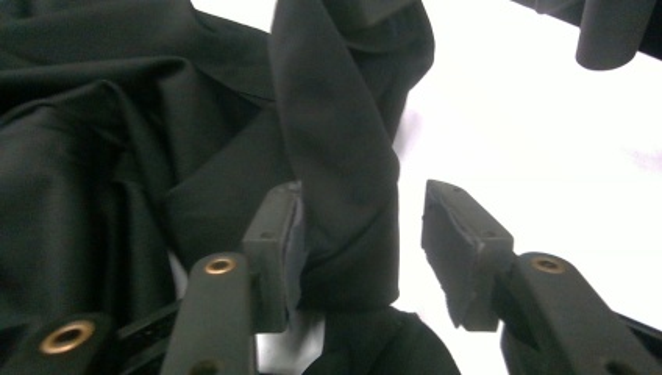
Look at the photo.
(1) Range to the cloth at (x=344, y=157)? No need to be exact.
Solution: 10cm
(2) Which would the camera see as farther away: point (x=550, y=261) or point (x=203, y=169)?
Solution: point (x=203, y=169)
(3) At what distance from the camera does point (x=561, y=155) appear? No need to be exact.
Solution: 20cm
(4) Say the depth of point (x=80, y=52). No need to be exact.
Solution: 16cm
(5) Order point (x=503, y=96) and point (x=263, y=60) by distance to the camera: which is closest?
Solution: point (x=263, y=60)
